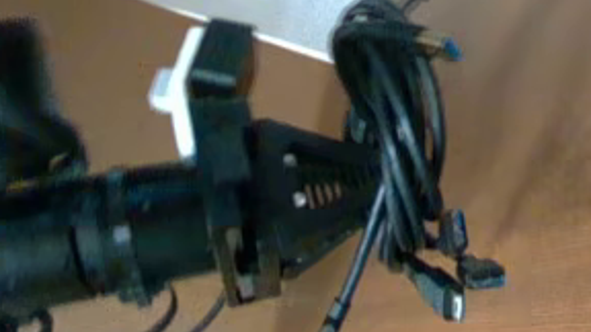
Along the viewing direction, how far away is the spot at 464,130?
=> 54.1 cm or so.
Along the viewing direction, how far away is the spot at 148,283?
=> 30.9 cm or so.
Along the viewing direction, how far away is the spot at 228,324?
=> 100.3 cm or so.
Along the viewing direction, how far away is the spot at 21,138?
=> 28.7 cm or so.
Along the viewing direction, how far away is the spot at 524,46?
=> 47.8 cm or so.
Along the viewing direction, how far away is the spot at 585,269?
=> 33.6 cm or so.
